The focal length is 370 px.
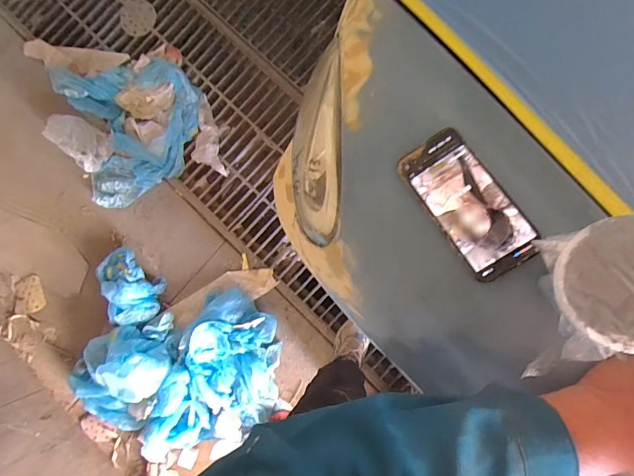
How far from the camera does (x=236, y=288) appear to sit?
53.00 inches

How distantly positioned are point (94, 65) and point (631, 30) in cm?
160.2

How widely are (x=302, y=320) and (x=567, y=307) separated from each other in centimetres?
114.8

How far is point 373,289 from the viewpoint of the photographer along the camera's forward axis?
461 mm

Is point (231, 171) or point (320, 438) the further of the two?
point (231, 171)

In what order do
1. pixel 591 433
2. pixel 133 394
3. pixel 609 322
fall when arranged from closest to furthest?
pixel 609 322, pixel 591 433, pixel 133 394

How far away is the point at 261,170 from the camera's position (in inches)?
56.10

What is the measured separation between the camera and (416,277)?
0.422 meters

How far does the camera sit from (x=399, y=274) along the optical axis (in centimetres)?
43.2

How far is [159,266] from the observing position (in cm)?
144.1

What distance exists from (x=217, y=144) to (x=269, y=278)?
543mm

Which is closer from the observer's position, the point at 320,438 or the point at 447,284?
the point at 320,438

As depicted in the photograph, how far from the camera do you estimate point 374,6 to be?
1.656ft

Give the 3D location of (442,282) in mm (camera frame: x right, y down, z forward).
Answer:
(136, 48, 406)

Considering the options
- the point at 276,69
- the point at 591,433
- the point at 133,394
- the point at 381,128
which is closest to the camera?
the point at 591,433

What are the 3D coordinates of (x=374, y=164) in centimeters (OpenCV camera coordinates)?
(6.8, -8.6, 43.8)

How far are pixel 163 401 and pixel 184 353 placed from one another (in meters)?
0.161

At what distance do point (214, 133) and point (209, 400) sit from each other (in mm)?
966

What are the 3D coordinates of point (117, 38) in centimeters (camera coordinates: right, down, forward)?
(-78.1, -78.3, 146.8)

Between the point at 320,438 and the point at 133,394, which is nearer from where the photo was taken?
the point at 320,438

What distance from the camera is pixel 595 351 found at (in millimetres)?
288

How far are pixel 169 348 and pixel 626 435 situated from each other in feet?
4.370

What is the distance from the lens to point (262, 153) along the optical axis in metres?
1.414
